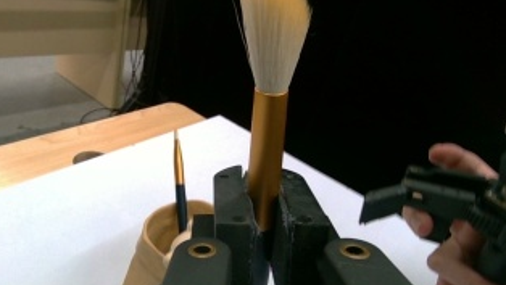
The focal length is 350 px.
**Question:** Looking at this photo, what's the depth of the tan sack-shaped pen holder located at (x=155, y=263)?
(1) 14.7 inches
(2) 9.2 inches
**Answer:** 2

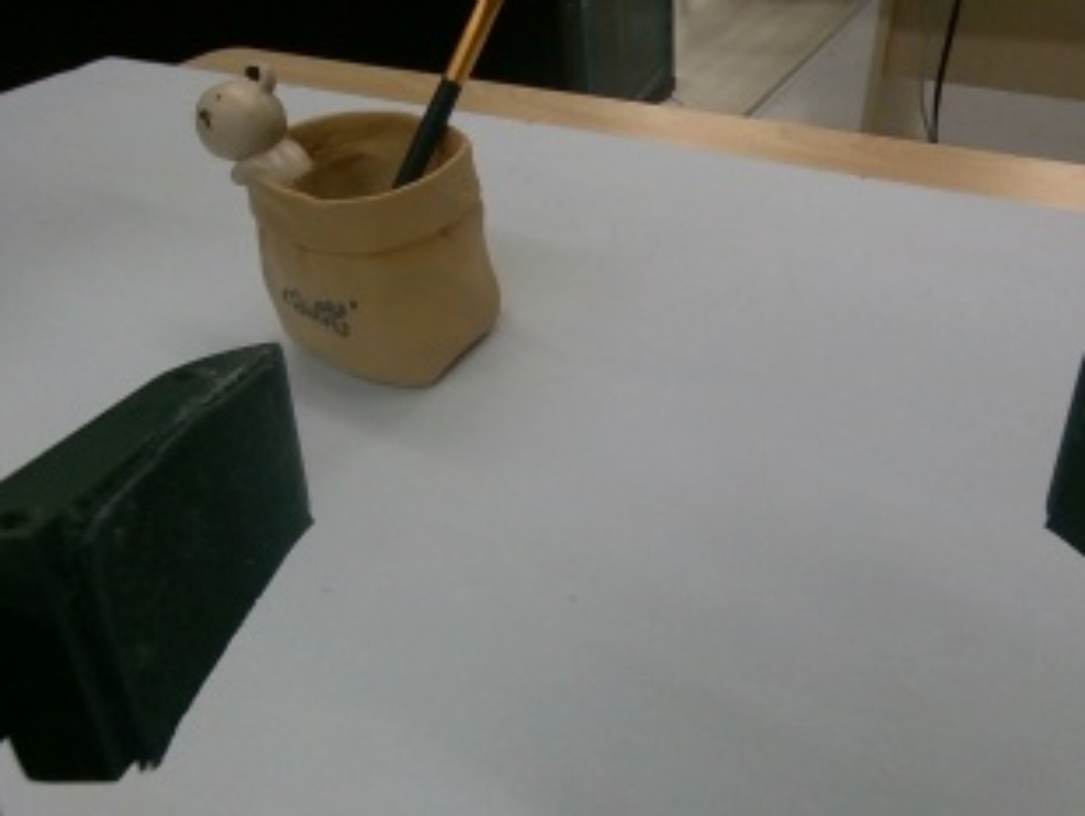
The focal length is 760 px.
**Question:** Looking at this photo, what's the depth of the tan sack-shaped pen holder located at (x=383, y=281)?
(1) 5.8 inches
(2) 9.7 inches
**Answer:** 2

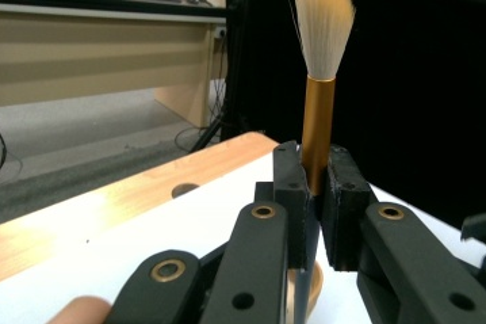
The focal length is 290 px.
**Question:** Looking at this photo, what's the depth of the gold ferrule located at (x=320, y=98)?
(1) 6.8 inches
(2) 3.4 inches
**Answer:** 2

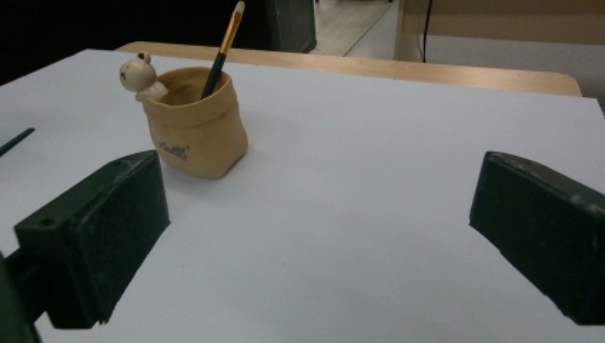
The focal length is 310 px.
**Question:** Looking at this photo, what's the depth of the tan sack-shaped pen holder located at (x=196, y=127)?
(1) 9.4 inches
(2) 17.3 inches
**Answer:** 1

